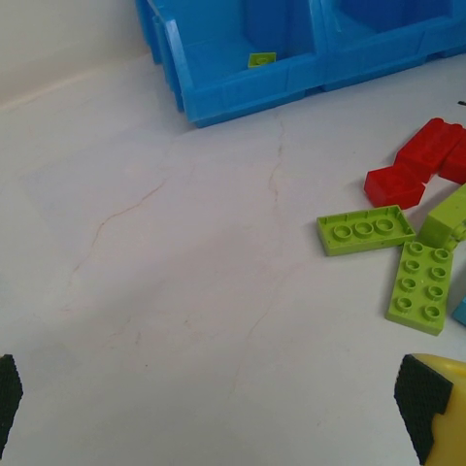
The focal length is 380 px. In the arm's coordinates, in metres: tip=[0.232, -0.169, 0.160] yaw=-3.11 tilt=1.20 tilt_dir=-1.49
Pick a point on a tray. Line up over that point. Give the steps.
Tray: at (217, 87)
Going straight down, the gripper lands: below the image
Error right in the image ≈ 0.005 m
Error up in the image ≈ 0.314 m
Image right, in the arm's axes = (cos(yaw), sin(yaw)) = (cos(-3.11), sin(-3.11)) = (-1.000, -0.032)
Image up, in the arm's axes = (-sin(yaw), cos(yaw)) = (0.032, -1.000)
Move = error right × image right + error up × image up = 0.005 × (-1.000, -0.032) + 0.314 × (0.032, -1.000) = (0.005, -0.314) m
Goal = tip + move = (0.232, -0.169) + (0.005, -0.314) = (0.237, -0.483) m
Length of the move = √(0.005² + (-0.314)²) = 0.314 m
Already lined up (within 0.02 m)? 0.314 ≥ 0.02, so no
